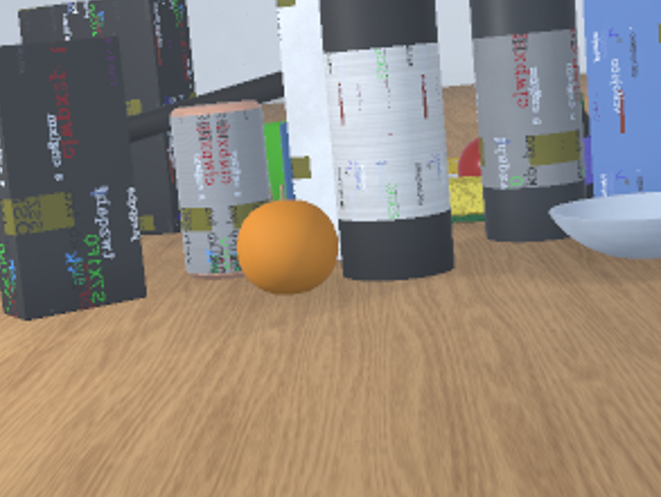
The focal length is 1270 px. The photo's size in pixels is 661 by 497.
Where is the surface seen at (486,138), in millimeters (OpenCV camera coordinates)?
(115, -81, 952)

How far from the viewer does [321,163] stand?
36.41 inches

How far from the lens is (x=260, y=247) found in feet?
2.59

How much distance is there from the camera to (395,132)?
82.0 centimetres

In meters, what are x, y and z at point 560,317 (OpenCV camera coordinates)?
(0.122, 0.036, 0.685)

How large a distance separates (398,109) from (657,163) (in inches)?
11.82

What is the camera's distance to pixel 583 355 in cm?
60.1

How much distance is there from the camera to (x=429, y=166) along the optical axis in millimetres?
831

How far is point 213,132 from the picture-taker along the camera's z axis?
87.7cm

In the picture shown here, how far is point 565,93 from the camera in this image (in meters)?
0.93

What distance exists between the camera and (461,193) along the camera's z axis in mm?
1069

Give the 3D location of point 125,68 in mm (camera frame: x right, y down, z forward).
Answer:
(-189, -165, 1160)

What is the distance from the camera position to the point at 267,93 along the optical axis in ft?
3.46
